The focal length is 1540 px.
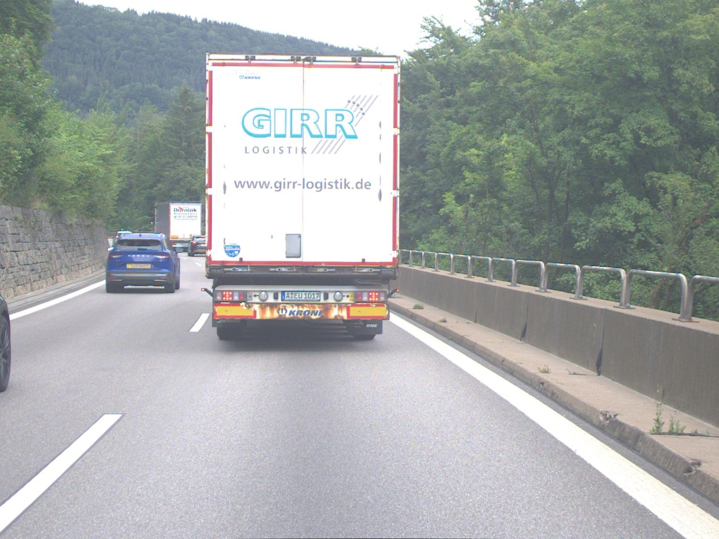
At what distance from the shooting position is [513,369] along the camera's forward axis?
18661 mm

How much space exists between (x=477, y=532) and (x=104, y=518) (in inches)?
80.1

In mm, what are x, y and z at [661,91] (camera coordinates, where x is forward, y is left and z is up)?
(38740, -7603, 4440)

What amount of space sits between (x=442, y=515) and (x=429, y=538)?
0.85 m

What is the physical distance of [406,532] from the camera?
8069 millimetres

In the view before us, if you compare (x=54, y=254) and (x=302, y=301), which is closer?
(x=302, y=301)

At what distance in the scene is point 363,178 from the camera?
19.6 metres

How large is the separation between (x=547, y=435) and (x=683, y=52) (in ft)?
91.9

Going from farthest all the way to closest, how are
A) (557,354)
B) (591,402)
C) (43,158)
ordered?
(43,158)
(557,354)
(591,402)

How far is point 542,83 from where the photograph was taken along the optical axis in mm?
40104

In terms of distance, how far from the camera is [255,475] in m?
9.98

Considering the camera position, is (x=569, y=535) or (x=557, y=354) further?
(x=557, y=354)

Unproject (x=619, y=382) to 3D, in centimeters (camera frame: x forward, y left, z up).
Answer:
(1560, -264, -114)

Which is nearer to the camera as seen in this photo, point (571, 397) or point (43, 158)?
point (571, 397)

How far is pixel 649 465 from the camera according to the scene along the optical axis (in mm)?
10459

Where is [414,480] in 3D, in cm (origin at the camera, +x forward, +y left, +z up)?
(996, -36, -135)

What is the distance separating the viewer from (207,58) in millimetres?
19298

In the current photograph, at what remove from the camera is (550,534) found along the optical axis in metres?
8.12

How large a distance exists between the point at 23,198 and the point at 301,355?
21.5m

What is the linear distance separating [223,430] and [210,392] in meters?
3.02

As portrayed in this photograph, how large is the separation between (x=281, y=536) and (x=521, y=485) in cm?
224

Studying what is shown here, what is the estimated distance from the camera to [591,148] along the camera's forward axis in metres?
39.7

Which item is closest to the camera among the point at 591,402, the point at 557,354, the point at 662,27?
the point at 591,402
